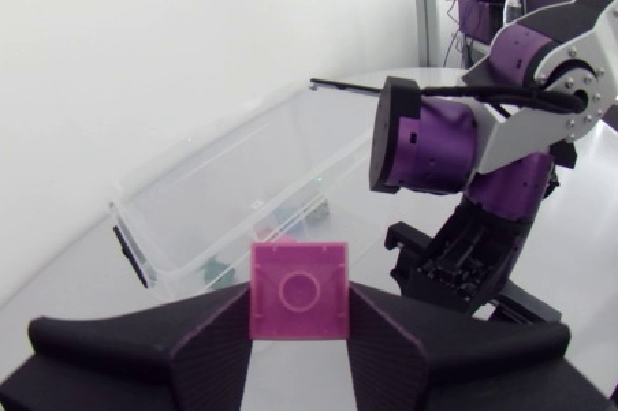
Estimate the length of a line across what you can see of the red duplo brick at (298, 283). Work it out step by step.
True size ~ 3.2 cm
Opposite edges: (298, 242), (298, 339)
Apparent size = 339 - 242 = 97 px
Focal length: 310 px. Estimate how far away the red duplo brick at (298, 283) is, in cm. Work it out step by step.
Depth = focal length * true size / apparent size = 310 * 3.2 / 97 = 10.2 cm
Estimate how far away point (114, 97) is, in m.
0.495
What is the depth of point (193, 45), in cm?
57.0
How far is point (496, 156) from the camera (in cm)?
14.3
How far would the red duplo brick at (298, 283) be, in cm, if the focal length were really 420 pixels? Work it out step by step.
Depth = focal length * true size / apparent size = 420 * 3.2 / 97 = 13.9 cm
